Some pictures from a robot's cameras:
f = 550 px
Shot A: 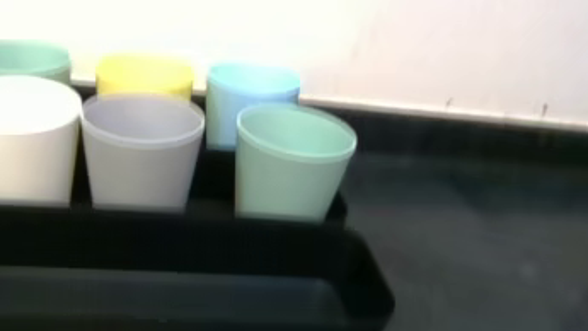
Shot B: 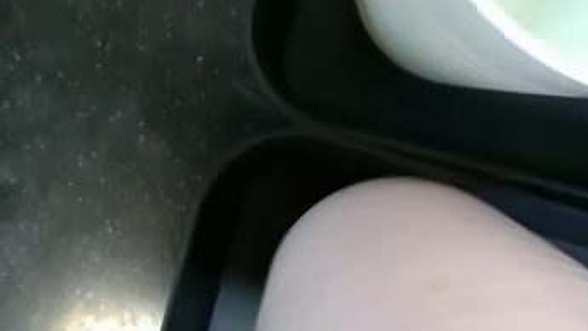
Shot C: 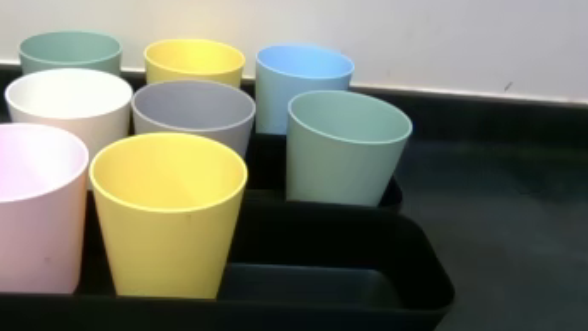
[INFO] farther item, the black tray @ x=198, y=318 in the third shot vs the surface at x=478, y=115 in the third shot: the surface at x=478, y=115 in the third shot
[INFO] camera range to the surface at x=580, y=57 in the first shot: 0.554 m
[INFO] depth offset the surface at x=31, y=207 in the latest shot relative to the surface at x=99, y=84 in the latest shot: -0.134 m
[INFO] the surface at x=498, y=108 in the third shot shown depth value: 0.524 m
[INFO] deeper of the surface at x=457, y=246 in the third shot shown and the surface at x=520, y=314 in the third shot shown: the surface at x=457, y=246 in the third shot shown
